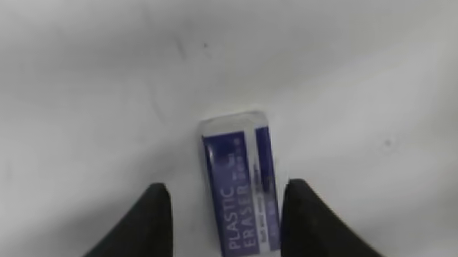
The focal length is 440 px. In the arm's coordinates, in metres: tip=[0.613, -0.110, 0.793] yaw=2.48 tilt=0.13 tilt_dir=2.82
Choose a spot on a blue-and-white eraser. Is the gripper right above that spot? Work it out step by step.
Blue-and-white eraser: pixel (239, 190)
Where the gripper would land: (224, 198)
Gap right in the picture ≈ 0.005 m
Gap up in the picture ≈ 0.002 m
Picture right, in the arm's axes = (cos(yaw), sin(yaw)) = (cos(2.48), sin(2.48)) = (-0.789, 0.614)
Picture up, in the arm's axes = (-sin(yaw), cos(yaw)) = (-0.614, -0.789)
Move = gap right × picture right + gap up × picture up = 0.005 × (-0.789, 0.614) + 0.002 × (-0.614, -0.789) = (-0.005, 0.001) m
New position = tip + move = (0.613, -0.110) + (-0.005, 0.001) = (0.608, -0.109) m
Distance to move = √((-0.005)² + 0.001²) = 0.005 m
Lined up (within 0.02 m)? 0.005 < 0.02, so yes
